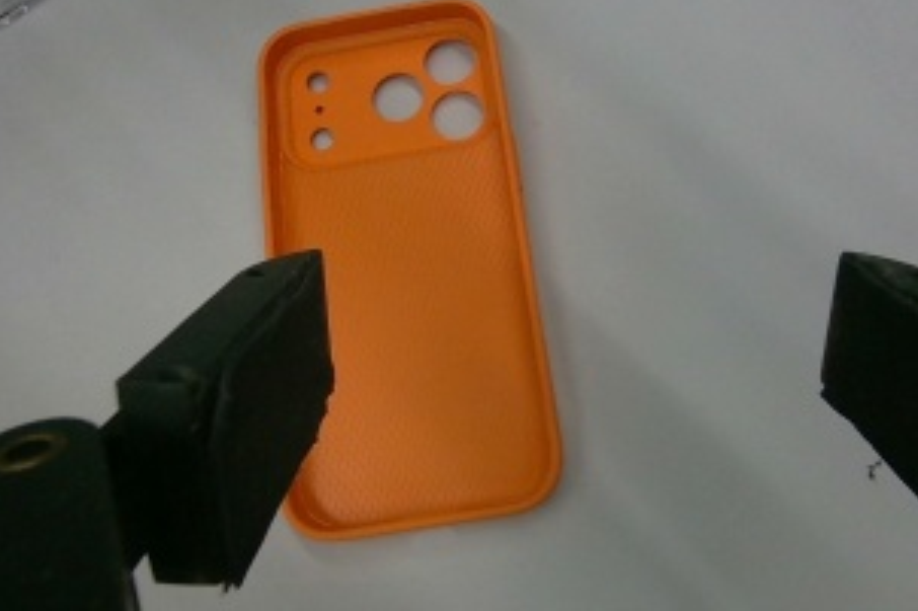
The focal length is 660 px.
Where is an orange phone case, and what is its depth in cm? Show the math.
Location: (393, 183)
Endpoints: (353, 16), (431, 524)
Span in the image = sqrt((431 - 353)^2 + (524 - 16)^2) = 514 px
Physical span: about 15.5 cm
Depth = focal length * physical span / span in the image = 660 * 15.5 / 514 = 19.9 cm
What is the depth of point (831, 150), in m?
0.199
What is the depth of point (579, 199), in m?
0.200
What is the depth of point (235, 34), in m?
0.226
